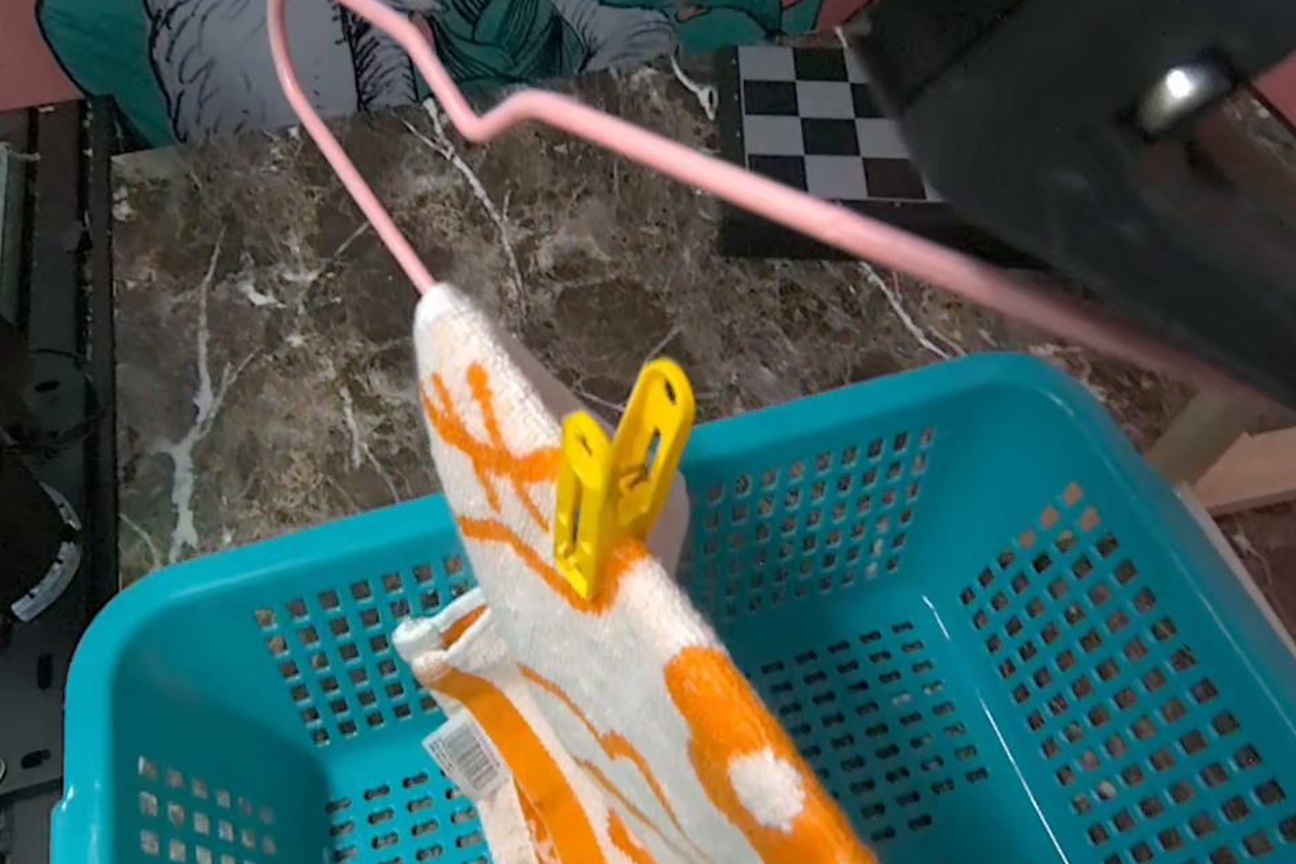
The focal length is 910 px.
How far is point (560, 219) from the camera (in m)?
0.517
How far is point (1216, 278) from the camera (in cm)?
7.8
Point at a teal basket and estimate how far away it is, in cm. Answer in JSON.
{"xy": [1016, 657], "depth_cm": 35.3}
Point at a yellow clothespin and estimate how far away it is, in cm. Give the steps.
Pixel: (618, 482)
Edge pixels: (560, 457), (670, 493)
Size in the image = √((670 - 560)² + (493 - 457)²) = 116 px
True size ≈ 2.2 cm
Depth = focal length · true size / size in the image = 910 · 2.2 / 116 = 17.3 cm
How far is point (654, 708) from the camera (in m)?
0.195
